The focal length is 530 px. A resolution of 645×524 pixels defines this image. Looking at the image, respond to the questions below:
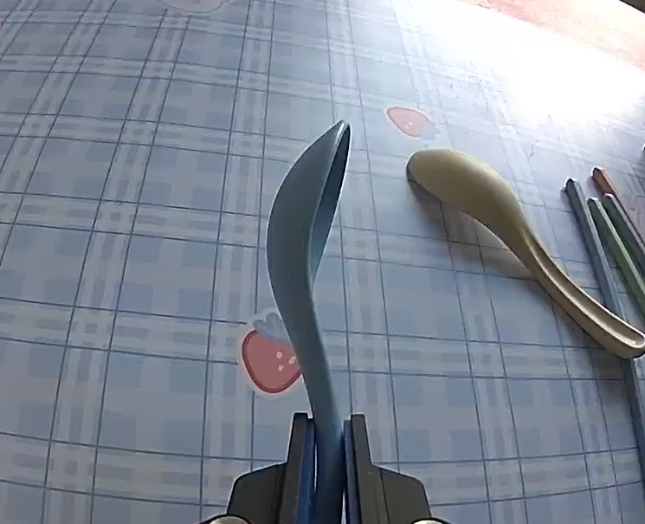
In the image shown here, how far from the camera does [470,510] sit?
169 millimetres

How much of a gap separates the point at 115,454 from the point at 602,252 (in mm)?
246

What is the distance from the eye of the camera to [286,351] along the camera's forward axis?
0.189 m

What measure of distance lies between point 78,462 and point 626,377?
23.3cm

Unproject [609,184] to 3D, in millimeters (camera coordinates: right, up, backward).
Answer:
(175, 49, -292)

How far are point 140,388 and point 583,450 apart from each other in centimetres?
17.6

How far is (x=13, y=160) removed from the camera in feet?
0.675

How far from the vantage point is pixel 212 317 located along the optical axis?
0.620 feet

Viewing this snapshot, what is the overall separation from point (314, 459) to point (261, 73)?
8.85 inches

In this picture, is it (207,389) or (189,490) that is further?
(207,389)

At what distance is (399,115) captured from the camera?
28.2 cm

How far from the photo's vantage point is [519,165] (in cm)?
28.5

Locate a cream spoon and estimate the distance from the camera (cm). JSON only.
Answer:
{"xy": [512, 244], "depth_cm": 23.7}

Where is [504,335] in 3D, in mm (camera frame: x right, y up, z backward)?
(77, -31, -216)

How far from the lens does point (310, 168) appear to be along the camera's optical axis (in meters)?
0.125

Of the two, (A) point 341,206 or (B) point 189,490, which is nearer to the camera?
(B) point 189,490

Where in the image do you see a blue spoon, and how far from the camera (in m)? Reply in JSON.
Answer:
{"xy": [305, 253], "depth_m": 0.118}

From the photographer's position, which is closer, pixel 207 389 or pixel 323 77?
pixel 207 389

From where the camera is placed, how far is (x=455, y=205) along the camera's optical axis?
245 mm
